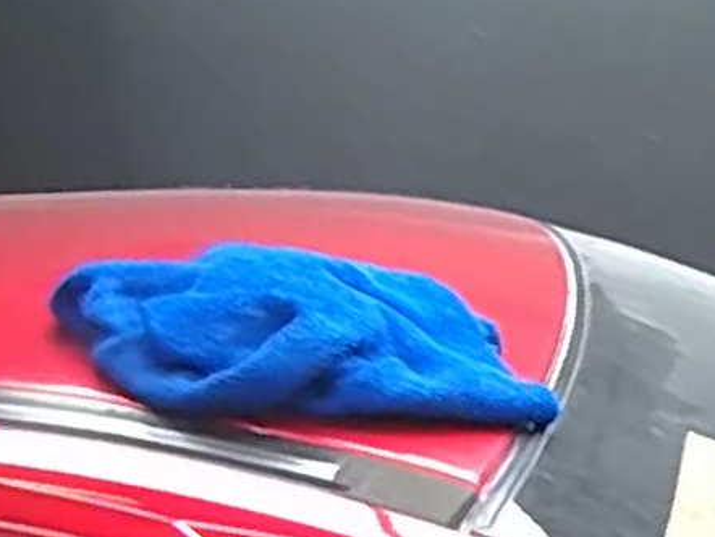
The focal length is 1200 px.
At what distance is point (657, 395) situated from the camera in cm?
62.4

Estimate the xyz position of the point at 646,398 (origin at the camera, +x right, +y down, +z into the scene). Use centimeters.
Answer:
(14.5, 6.5, 61.5)

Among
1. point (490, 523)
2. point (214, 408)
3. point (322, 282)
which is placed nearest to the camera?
point (490, 523)

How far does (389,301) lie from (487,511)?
0.495 feet

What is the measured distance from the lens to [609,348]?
2.265ft

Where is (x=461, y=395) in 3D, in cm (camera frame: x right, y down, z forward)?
(4.5, 5.4, 52.4)

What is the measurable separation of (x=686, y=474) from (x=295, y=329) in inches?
7.14

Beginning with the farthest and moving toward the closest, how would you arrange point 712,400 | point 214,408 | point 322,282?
1. point 712,400
2. point 322,282
3. point 214,408

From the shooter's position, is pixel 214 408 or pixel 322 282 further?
pixel 322 282

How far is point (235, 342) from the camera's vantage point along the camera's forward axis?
0.520m

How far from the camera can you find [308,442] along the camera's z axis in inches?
19.59

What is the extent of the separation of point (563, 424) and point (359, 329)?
0.337ft

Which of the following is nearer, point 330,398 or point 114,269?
point 330,398

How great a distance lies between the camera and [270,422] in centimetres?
50.8

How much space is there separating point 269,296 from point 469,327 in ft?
0.405

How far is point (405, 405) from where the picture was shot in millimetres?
513

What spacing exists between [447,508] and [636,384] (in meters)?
0.209

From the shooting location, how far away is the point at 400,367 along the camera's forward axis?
1.720ft

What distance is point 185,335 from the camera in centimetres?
52.4

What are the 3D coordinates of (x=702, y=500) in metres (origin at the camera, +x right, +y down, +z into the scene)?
(0.143, 0.096, 0.510)

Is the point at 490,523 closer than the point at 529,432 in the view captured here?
Yes

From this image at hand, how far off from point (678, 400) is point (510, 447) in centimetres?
14.6

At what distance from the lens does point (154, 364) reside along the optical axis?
521 mm
